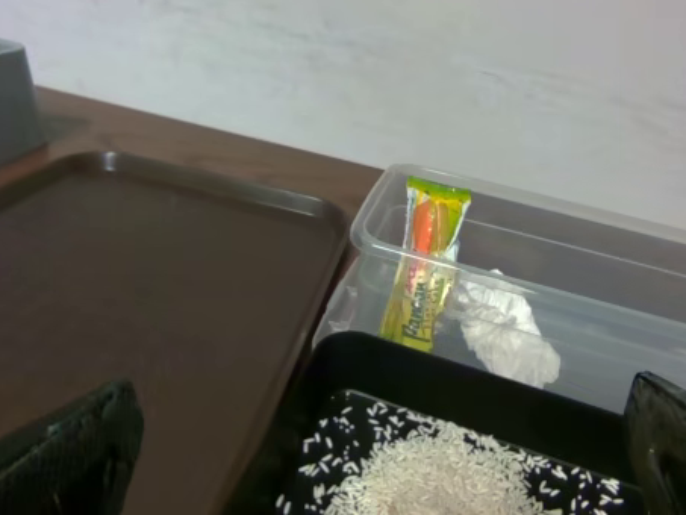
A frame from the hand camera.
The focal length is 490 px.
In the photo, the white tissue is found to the right of the gripper.
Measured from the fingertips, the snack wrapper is 26.6 cm away.
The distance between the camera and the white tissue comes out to 32.8 cm.
